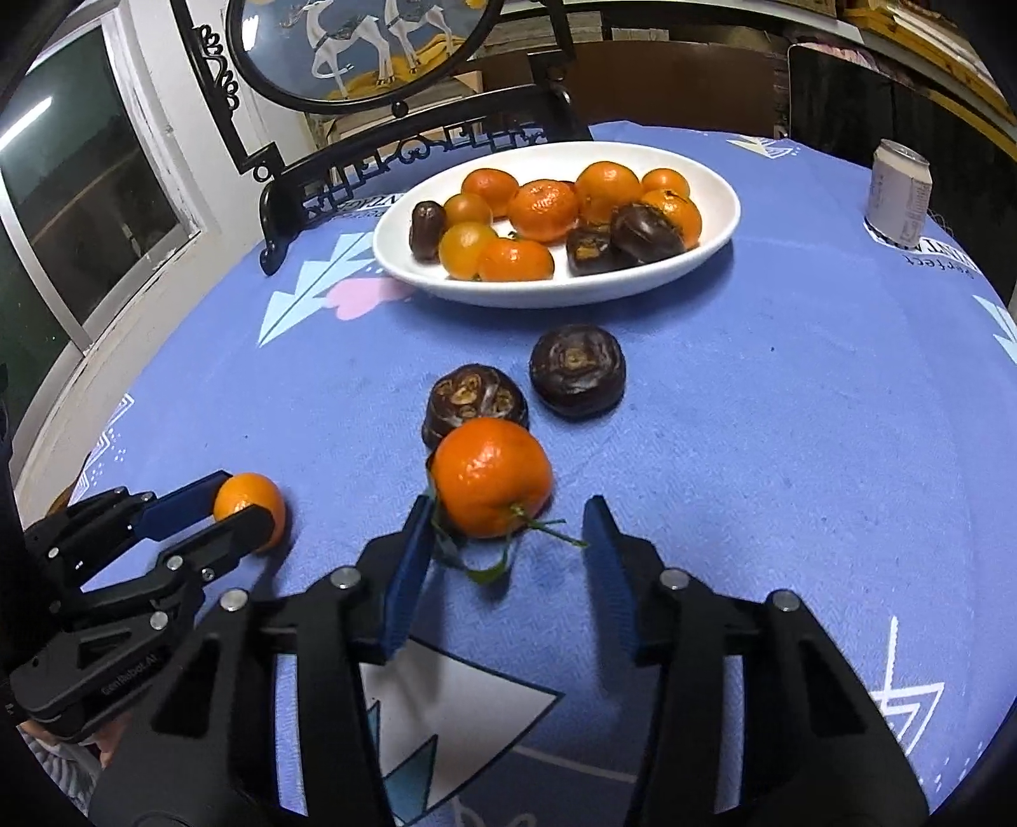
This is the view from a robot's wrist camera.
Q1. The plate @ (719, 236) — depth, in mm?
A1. Maybe 165 mm.

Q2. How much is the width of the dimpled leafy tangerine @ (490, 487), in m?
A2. Roughly 0.036 m.

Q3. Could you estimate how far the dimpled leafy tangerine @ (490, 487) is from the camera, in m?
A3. That's 0.114 m.

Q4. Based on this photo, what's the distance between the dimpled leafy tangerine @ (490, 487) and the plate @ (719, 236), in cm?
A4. ~16.6 cm

